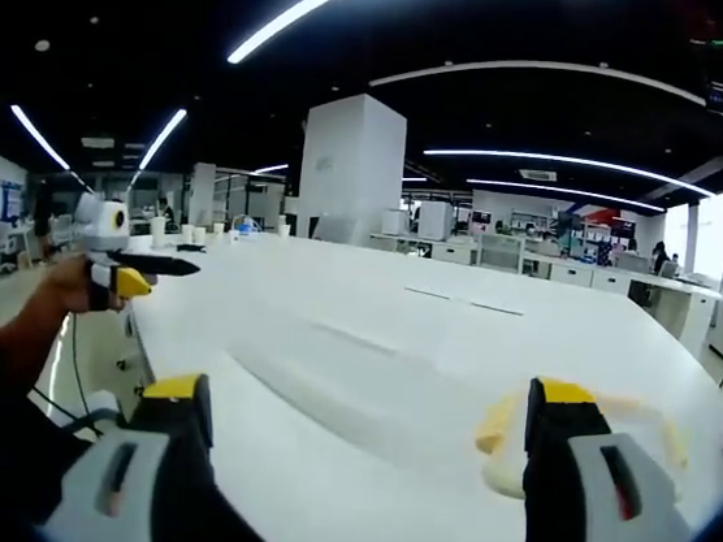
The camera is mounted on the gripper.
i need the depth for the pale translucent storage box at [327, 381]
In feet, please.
Approx. 0.9 ft.
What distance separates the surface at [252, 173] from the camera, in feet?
Approx. 17.3 ft.
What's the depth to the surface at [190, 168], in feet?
Approx. 17.2 ft.
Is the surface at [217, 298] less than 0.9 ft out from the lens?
No.
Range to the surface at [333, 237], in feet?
Approx. 7.0 ft.
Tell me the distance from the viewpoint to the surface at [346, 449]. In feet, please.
Approx. 0.6 ft.
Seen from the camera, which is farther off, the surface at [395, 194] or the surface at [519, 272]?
The surface at [395, 194].
